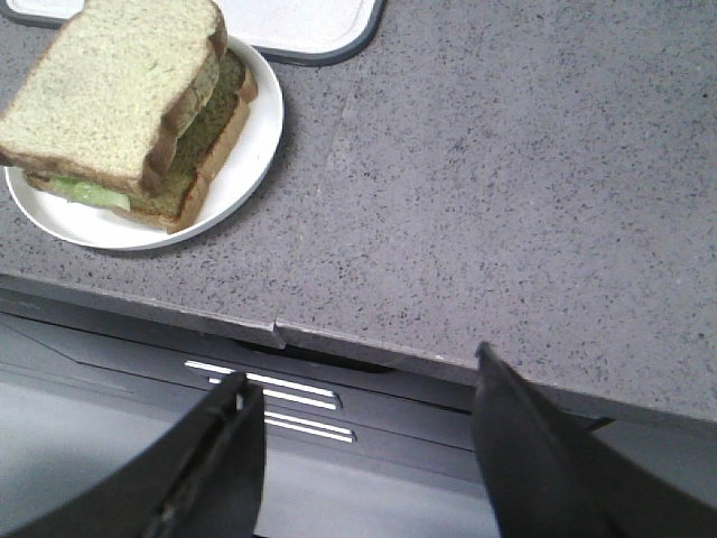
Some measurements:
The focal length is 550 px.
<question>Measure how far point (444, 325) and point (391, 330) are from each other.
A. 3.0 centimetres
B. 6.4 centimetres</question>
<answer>A.</answer>
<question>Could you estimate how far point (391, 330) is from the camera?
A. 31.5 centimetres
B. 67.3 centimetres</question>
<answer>A.</answer>
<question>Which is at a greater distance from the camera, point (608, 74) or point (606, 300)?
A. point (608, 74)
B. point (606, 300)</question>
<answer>A.</answer>
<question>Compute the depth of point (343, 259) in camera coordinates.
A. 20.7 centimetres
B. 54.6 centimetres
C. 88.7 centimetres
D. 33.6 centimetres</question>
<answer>D.</answer>
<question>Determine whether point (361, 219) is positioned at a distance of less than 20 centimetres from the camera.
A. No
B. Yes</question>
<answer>A.</answer>
